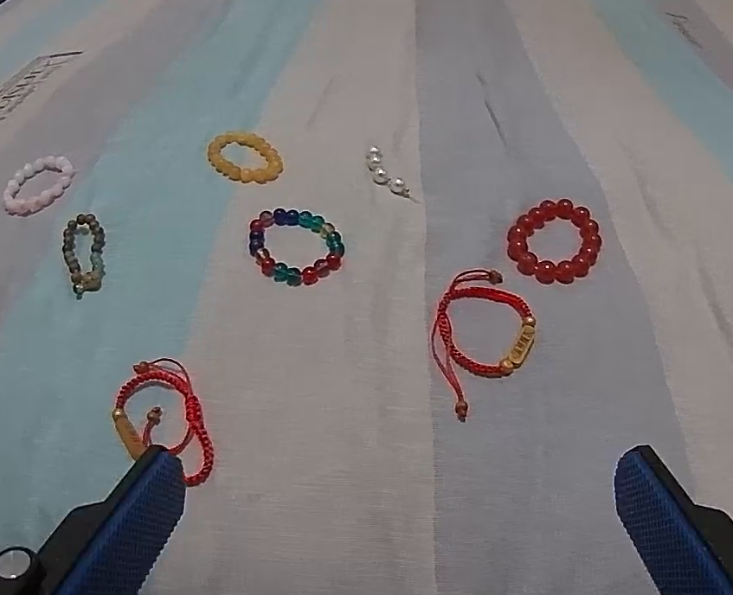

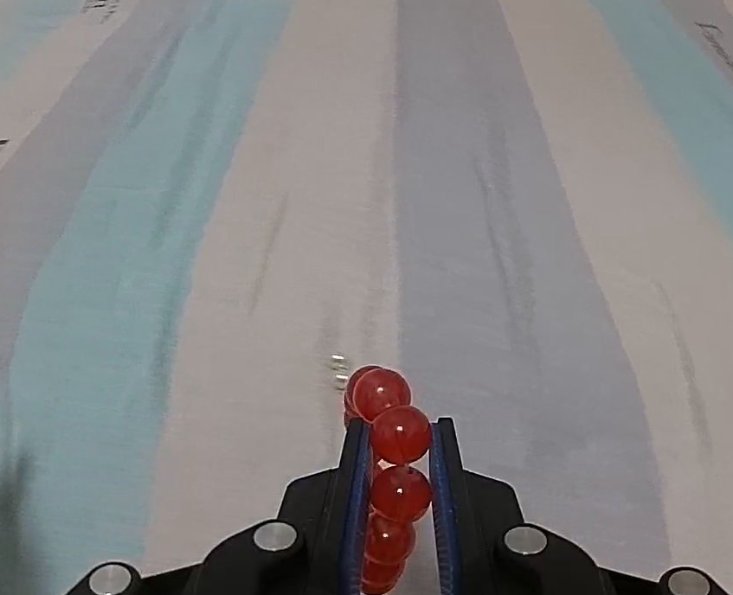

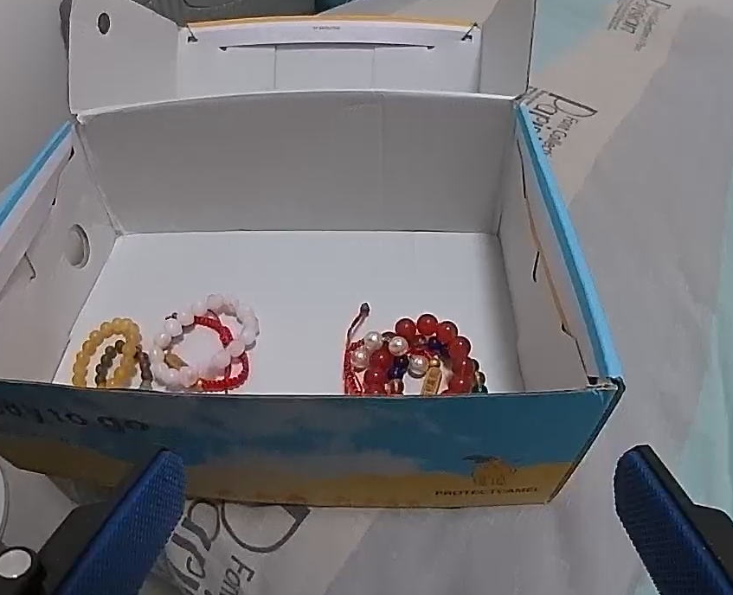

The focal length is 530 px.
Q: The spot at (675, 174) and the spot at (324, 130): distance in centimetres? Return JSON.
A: {"value_cm": 37.3}
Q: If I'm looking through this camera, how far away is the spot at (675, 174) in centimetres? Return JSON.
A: {"value_cm": 48.1}
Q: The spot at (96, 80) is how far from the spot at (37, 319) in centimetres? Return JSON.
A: {"value_cm": 20.1}
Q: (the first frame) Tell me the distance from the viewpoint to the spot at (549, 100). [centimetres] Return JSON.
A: {"value_cm": 49.3}
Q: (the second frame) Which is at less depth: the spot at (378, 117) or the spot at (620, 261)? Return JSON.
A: {"value": "spot at (620, 261)"}
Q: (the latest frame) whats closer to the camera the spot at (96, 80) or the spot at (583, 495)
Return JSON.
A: {"value": "spot at (583, 495)"}
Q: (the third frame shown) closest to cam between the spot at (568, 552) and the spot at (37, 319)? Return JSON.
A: {"value": "spot at (568, 552)"}
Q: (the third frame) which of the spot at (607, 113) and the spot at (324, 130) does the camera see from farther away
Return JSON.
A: {"value": "spot at (607, 113)"}
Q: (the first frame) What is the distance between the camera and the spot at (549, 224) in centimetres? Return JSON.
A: {"value_cm": 36.4}
